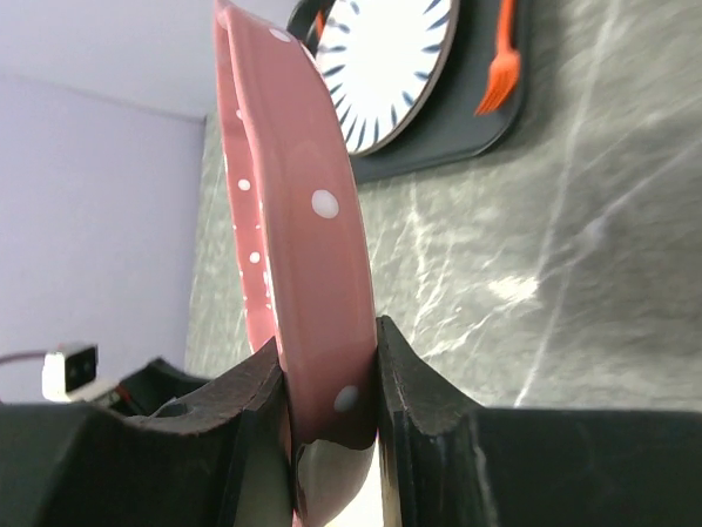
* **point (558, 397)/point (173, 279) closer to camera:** point (558, 397)
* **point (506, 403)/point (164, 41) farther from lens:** point (164, 41)
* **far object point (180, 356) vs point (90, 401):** point (180, 356)
